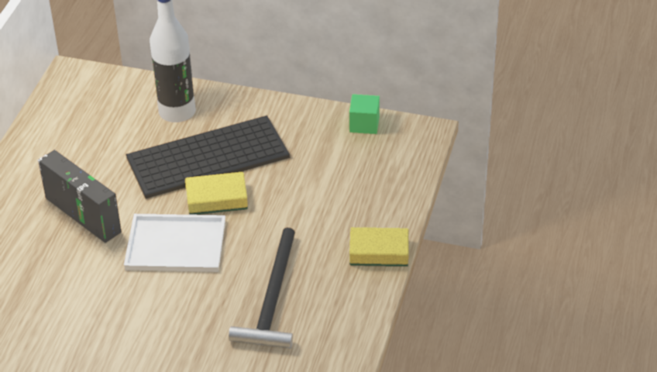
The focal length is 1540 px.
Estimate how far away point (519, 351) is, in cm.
362.2
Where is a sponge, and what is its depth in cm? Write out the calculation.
Pixel: (216, 194)
Opposite edges: (187, 196), (246, 190)
Size in the image = sqrt((246 - 187)^2 + (196 - 190)^2) = 59 px
Real size ≈ 11.4 cm
Depth = focal length * real size / size in the image = 1540 * 11.4 / 59 = 297.6 cm
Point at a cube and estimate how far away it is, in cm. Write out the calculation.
Pixel: (364, 114)
Opposite edges: (363, 132), (365, 94)
Size in the image = sqrt((365 - 363)^2 + (132 - 94)^2) = 38 px
Real size ≈ 7.7 cm
Depth = focal length * real size / size in the image = 1540 * 7.7 / 38 = 312.1 cm
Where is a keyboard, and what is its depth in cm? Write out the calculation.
Pixel: (207, 156)
Opposite edges: (135, 176), (279, 136)
Size in the image = sqrt((279 - 135)^2 + (176 - 136)^2) = 149 px
Real size ≈ 29.9 cm
Depth = focal length * real size / size in the image = 1540 * 29.9 / 149 = 309.0 cm
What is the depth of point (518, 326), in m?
3.68
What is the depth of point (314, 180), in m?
3.01
